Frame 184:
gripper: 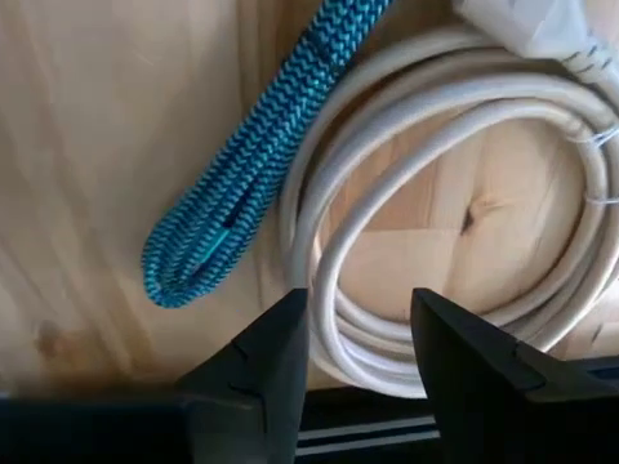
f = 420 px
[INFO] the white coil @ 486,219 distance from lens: 16.5 centimetres.
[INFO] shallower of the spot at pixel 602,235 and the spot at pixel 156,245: The spot at pixel 156,245.
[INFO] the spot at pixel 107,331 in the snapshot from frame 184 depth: 17.4 centimetres.
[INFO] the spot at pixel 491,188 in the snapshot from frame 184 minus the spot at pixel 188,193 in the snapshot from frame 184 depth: 2.8 centimetres.
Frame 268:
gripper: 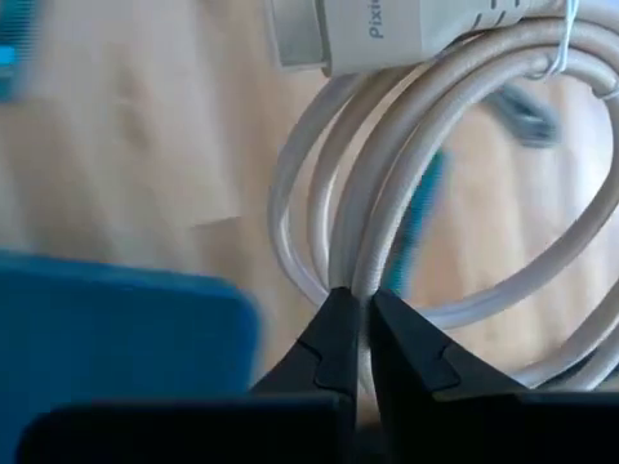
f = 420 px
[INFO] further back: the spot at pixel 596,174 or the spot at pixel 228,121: The spot at pixel 596,174.
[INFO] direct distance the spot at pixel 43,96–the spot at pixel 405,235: 26.6 centimetres.
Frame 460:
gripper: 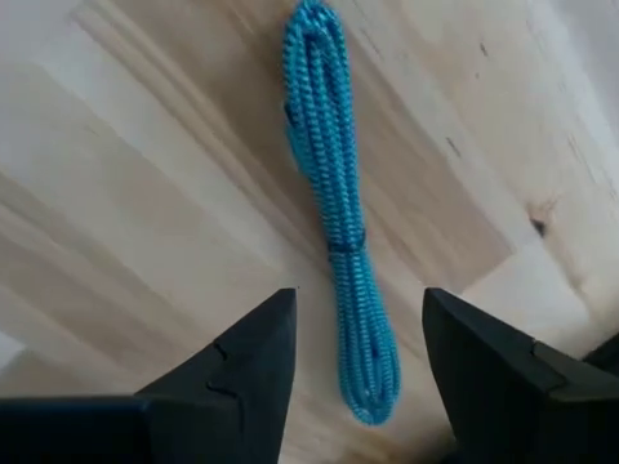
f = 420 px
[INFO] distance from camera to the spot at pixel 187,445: 4.2 centimetres.
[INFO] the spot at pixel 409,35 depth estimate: 13.9 centimetres.
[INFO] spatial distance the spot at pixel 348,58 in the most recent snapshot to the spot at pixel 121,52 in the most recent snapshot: 7.0 centimetres.
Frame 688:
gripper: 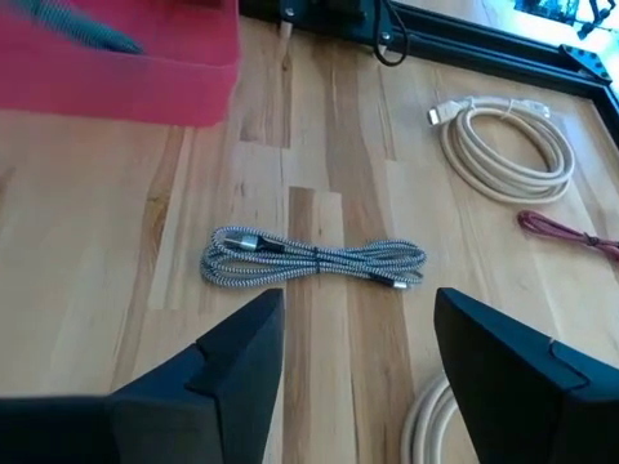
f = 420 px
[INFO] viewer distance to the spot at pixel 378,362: 28.1 centimetres.
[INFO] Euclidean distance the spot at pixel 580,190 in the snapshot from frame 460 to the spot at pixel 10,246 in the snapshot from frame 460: 22.6 centimetres.
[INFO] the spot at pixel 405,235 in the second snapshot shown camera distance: 33.1 centimetres.
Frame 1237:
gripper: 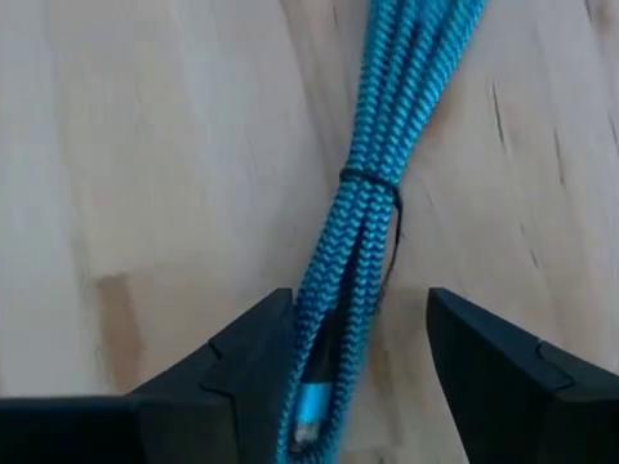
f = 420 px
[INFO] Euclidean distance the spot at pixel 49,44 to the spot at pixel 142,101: 4.4 centimetres.
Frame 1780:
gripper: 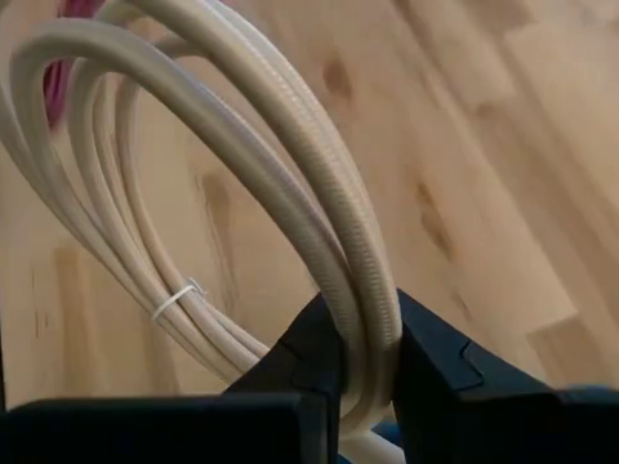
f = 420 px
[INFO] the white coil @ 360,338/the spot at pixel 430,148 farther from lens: The spot at pixel 430,148.
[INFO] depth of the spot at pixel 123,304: 25.7 centimetres.
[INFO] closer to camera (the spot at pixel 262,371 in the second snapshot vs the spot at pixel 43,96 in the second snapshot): The spot at pixel 43,96 in the second snapshot.
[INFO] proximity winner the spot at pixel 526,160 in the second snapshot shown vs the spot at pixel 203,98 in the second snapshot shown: The spot at pixel 203,98 in the second snapshot shown.
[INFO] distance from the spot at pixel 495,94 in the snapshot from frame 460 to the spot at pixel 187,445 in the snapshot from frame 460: 15.5 centimetres.
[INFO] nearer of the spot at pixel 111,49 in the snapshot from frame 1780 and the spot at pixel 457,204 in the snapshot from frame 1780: The spot at pixel 111,49 in the snapshot from frame 1780.
